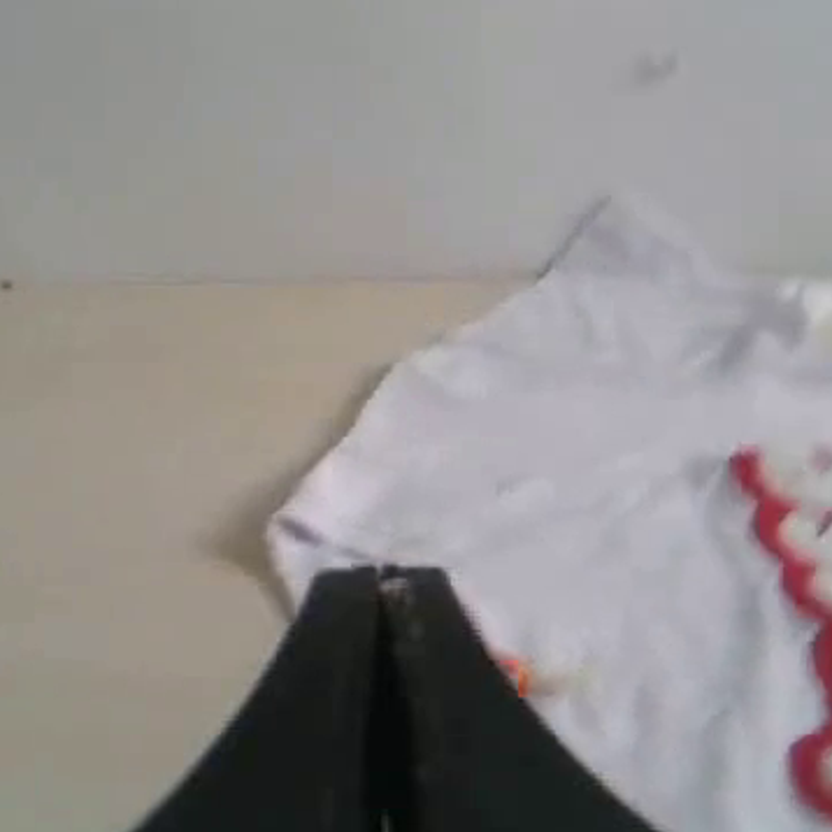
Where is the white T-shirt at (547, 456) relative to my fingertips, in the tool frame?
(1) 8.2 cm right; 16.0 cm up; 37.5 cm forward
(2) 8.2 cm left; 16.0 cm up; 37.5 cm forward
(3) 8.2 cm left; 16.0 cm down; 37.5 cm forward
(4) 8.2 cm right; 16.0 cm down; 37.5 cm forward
(4)
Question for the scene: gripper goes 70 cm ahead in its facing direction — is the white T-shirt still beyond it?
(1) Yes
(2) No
(2)
